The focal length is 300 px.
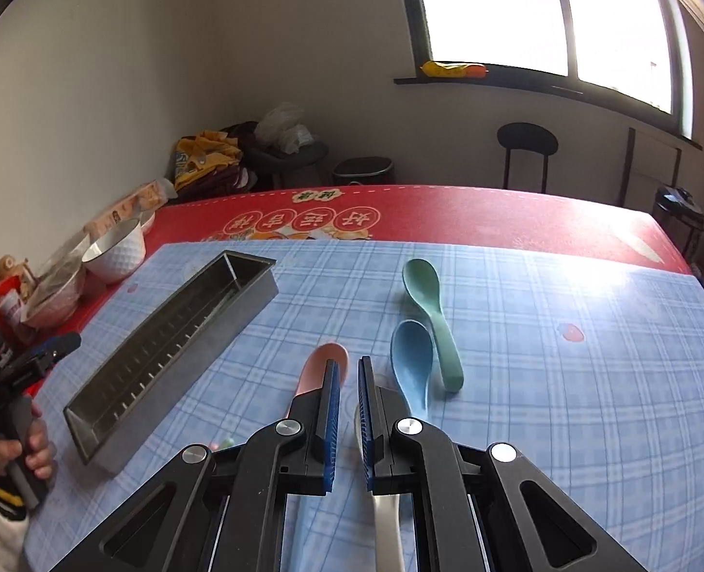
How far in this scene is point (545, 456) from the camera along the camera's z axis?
0.15 meters

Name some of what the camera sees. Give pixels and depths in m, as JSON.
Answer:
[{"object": "cream spoon", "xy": [385, 534], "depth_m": 0.122}, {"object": "chair", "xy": [527, 138], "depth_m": 0.882}]

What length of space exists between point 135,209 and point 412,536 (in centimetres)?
93.6

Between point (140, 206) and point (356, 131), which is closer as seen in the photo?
point (140, 206)

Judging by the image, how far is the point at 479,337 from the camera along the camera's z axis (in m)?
0.24

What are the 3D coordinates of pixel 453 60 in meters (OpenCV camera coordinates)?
(0.429, -0.954, 0.945)

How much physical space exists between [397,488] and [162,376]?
0.23 meters

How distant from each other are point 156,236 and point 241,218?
0.773ft

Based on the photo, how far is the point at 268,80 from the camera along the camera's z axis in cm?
107.0

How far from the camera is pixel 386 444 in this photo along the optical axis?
0.07 metres

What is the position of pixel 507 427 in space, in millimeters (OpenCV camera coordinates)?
(112, 101, 177)

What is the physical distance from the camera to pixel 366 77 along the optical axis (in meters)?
0.99

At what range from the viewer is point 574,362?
202 mm

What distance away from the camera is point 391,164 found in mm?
1091

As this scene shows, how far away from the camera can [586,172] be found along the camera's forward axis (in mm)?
912

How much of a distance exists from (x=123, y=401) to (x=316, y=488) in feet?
0.99

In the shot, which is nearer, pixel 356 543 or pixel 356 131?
pixel 356 543

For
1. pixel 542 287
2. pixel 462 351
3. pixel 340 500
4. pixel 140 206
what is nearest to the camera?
pixel 340 500
